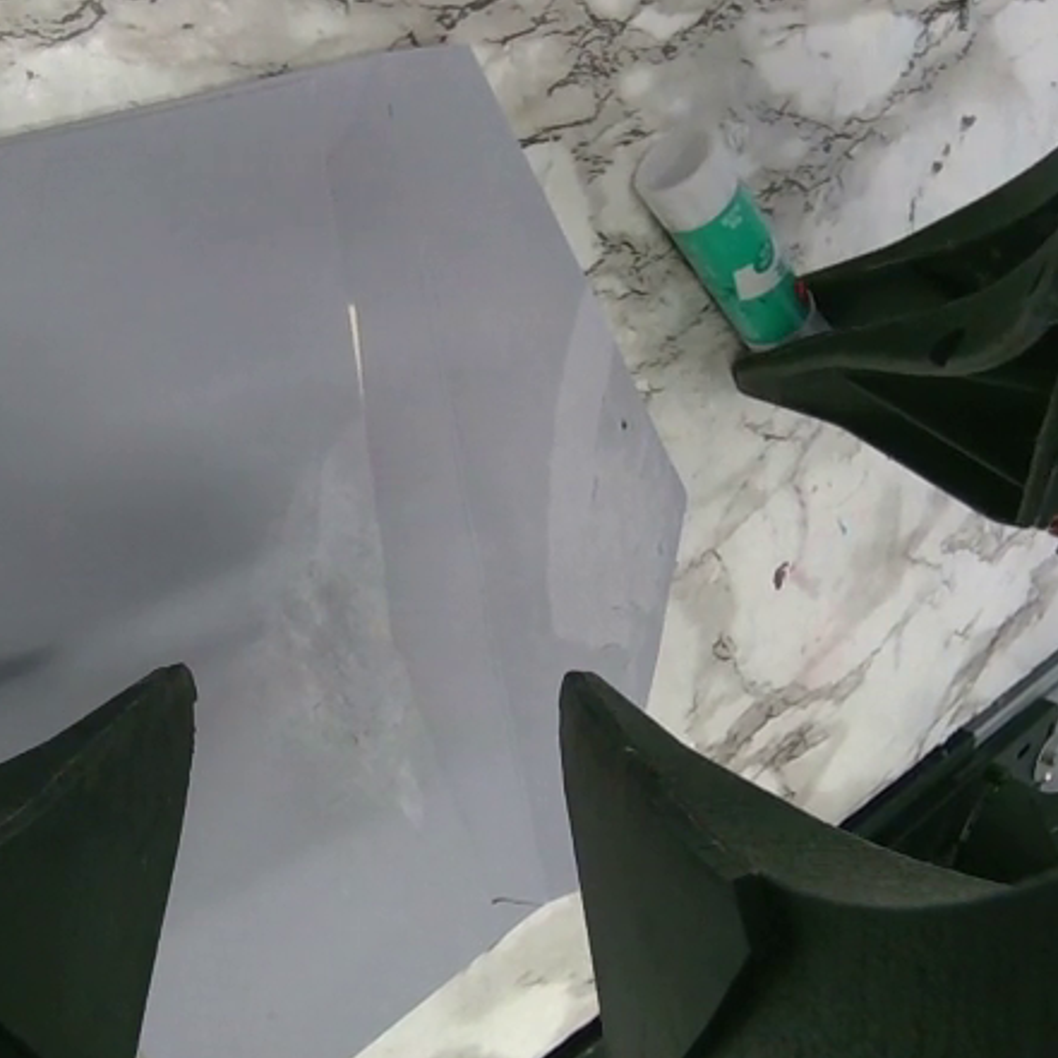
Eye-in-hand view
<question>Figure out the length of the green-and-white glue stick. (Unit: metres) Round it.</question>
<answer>0.06</answer>
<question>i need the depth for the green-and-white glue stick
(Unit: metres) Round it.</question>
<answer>0.21</answer>
